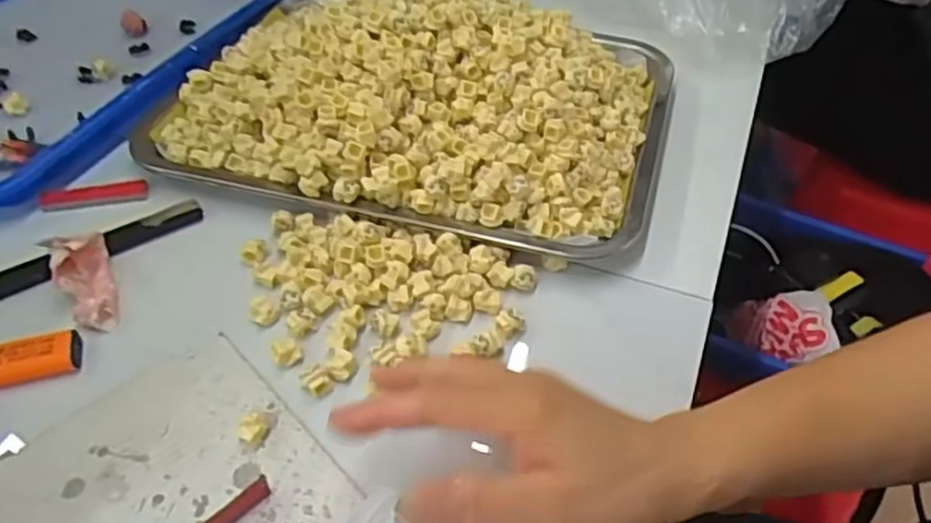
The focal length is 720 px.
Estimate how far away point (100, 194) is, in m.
0.478
